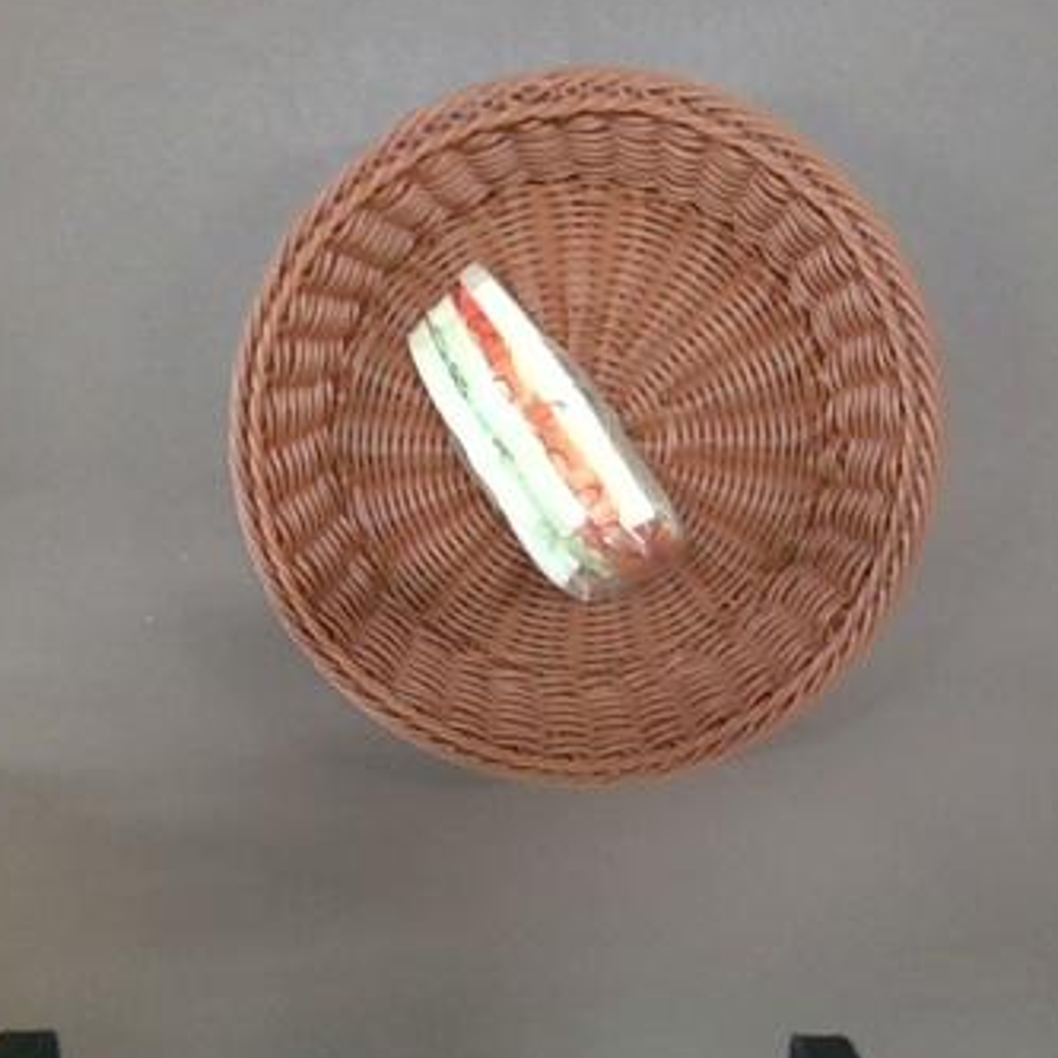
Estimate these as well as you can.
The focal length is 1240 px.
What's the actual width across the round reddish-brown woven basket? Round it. About 0.29 meters
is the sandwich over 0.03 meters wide Yes
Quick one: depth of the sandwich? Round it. About 0.46 meters
